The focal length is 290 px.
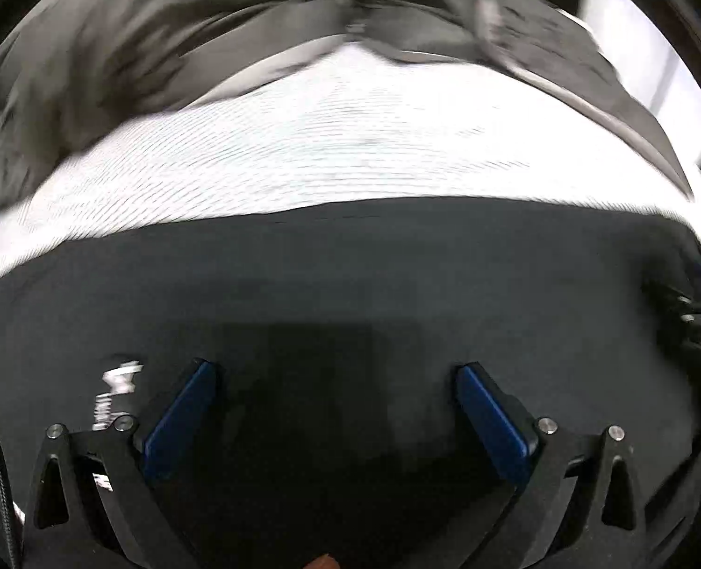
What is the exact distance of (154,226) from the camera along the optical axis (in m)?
0.155

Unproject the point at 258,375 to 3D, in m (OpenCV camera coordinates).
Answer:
(-0.038, 0.038, 0.113)

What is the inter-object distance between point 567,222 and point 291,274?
7.22 inches

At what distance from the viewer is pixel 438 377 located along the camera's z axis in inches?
4.41

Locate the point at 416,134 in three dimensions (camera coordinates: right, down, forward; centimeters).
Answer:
(5.9, -13.1, 22.6)

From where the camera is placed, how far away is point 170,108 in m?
0.268

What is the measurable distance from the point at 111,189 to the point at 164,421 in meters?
0.261

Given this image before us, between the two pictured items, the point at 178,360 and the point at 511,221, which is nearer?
the point at 178,360

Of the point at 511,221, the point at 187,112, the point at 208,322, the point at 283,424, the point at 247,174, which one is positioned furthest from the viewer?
the point at 187,112

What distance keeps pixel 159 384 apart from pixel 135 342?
29 mm

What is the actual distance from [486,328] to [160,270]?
17.2cm

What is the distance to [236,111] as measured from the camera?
0.253 metres

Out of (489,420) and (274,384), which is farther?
(274,384)

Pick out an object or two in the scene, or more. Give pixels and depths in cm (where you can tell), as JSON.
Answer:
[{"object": "white mesh bed cover", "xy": [342, 141]}, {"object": "rumpled grey quilt", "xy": [108, 65]}, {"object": "white logo", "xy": [118, 378], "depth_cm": 10.7}, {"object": "black pants", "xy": [342, 276], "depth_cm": 13.7}]

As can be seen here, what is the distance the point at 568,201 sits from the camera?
187 millimetres

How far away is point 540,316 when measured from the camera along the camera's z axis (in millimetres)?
123

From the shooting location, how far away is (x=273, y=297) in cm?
13.2

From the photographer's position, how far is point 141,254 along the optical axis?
145 mm
